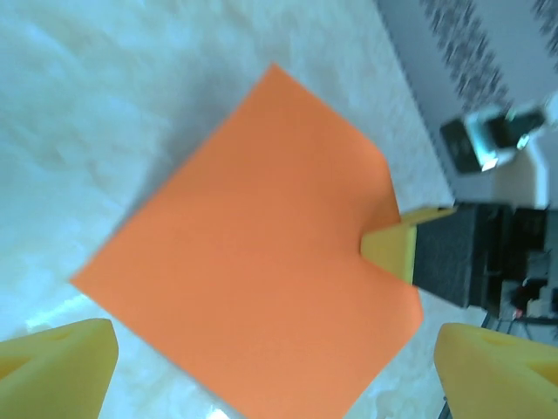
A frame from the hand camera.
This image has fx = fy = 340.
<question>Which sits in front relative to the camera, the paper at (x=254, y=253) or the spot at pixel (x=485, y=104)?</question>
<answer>The paper at (x=254, y=253).</answer>
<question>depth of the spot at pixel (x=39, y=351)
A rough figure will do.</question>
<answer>0.07 m.</answer>
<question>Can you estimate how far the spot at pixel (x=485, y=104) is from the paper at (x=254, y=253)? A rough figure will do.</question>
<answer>0.57 m.</answer>
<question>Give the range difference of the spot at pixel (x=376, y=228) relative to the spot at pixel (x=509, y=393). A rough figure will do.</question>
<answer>0.16 m.</answer>
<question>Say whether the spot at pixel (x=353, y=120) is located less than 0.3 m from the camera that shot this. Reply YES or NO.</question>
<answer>NO.</answer>
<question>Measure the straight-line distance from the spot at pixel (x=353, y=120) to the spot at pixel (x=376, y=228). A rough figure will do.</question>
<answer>0.24 m.</answer>
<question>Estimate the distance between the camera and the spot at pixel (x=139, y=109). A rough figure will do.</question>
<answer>0.24 m.</answer>
